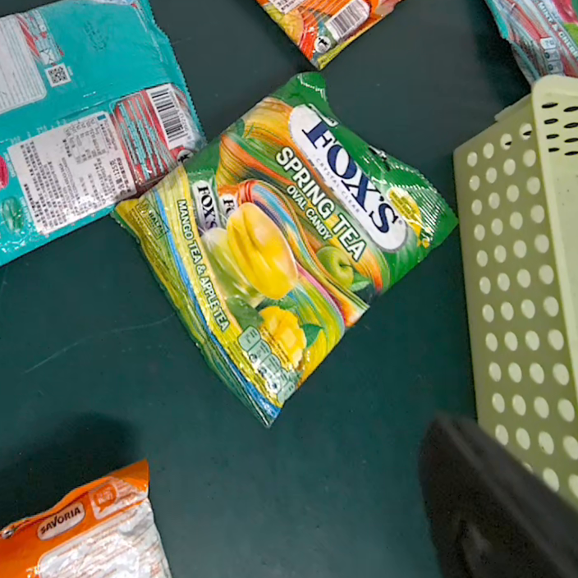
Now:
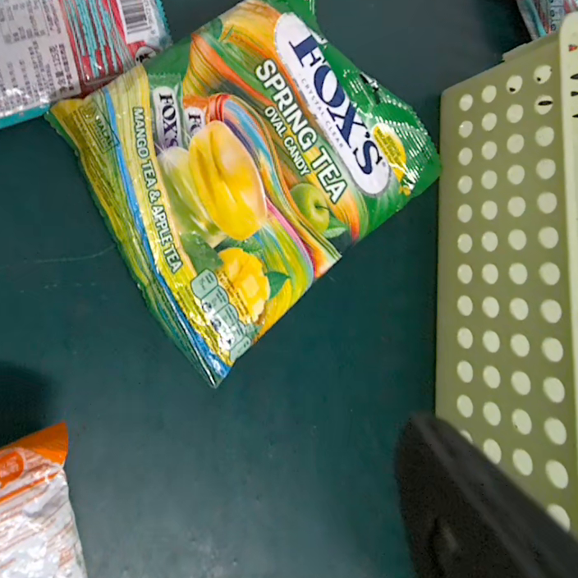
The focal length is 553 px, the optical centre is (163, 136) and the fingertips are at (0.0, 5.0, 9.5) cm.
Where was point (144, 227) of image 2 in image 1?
[195, 296]
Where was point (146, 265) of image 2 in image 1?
[201, 327]
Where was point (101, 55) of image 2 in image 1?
[150, 161]
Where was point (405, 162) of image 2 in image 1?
[420, 218]
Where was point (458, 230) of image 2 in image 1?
[479, 274]
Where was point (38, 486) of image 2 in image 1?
[129, 510]
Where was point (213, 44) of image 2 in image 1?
[238, 141]
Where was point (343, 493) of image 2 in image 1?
[398, 521]
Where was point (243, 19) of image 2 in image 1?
[261, 116]
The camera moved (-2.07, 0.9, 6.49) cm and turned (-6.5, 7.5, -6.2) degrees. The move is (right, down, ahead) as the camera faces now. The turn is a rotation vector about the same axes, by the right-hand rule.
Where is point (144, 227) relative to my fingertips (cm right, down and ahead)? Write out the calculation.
In image 1: (195, 296)
Lens distortion: small
With the camera's turn undone = (195, 296) rotated by (6.5, -7.5, 6.2) degrees = (109, 229)
Parallax in x = 109 - 144 = -35 px
Pixels from centre = 109 - 163 = -54 px
Depth = (focal length · move right - pixels from centre · move ahead) / parallax = (553 · (-2.07) - (-54) · 6.49) / (-35) = (-1144.71 - (-350.46)) / (-35) = -794.25 / (-35) = 22.7 cm
Right of the camera ≈ -0.8 cm
Down from the camera ≈ 3.5 cm
From the fingertips = (right, down, depth) - fingertips = (-0.8, 3.5, 22.7) - (0.0, 5.0, 9.5) = (-0.8, -1.5, 13.2) cm
Is that point where the fingertips would close? no
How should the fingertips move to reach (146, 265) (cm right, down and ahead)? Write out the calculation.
In image 1: (201, 327)
Lens distortion: small
With the camera's turn undone = (201, 327) rotated by (6.5, -7.5, 6.2) degrees = (112, 258)
Parallax in x = 112 - 146 = -34 px
Pixels from centre = 112 - 163 = -51 px
Depth = (focal length · move right - pixels from centre · move ahead) / parallax = (553 · (-2.07) - (-51) · 6.49) / (-34) = (-1144.71 - (-330.99)) / (-34) = -813.72 / (-34) = 23.9 cm
Right of the camera ≈ -0.7 cm
Down from the camera ≈ 5.2 cm
From the fingertips = (right, down, depth) - fingertips = (-0.7, 5.2, 23.9) - (0.0, 5.0, 9.5) = (-0.7, 0.2, 14.4) cm
Is that point where the fingertips would close? no
